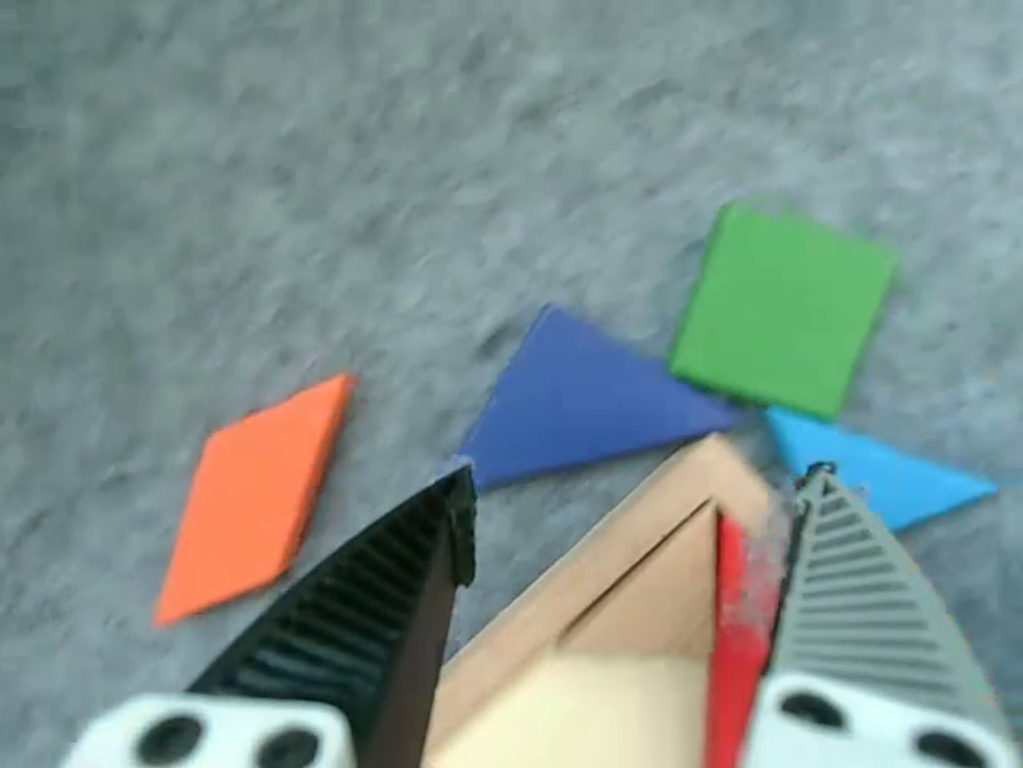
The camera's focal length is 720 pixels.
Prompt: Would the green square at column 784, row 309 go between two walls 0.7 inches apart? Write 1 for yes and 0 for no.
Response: 0

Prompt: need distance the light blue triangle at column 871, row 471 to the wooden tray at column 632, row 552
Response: roughly 2.0 inches

